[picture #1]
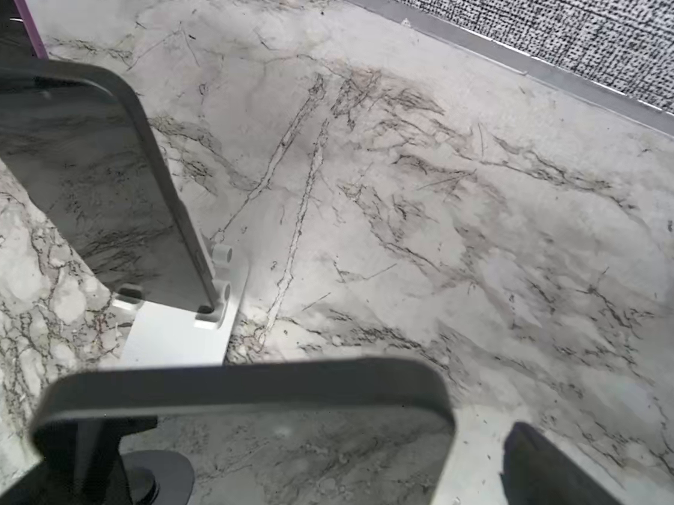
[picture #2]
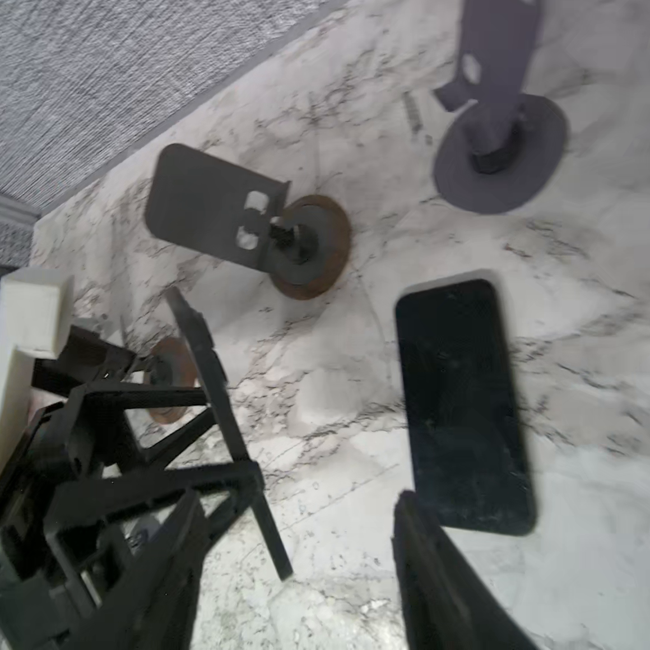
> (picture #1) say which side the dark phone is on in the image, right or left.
left
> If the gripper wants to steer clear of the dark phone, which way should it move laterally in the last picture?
left
